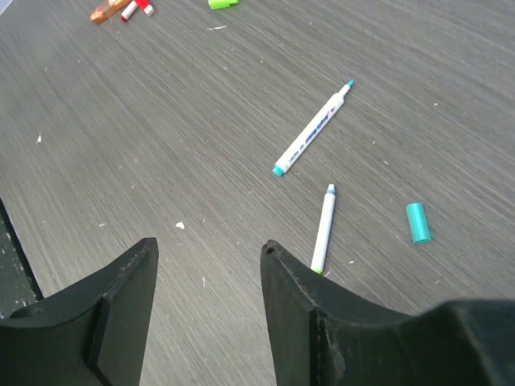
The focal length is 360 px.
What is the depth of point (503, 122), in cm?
27.9
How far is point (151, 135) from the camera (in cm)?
42.7
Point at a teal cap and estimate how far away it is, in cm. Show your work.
Pixel: (418, 223)
Edges: (414, 203), (422, 242)
Size in pixels = √((422 - 414)² + (242 - 203)²) = 40 px
Physical size ≈ 3.1 cm
Distance from the camera = focal length · physical size / size in pixels = 360 · 3.1 / 40 = 27.9 cm
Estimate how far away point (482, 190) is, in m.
0.273
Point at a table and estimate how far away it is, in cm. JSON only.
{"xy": [116, 150], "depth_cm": 44.4}
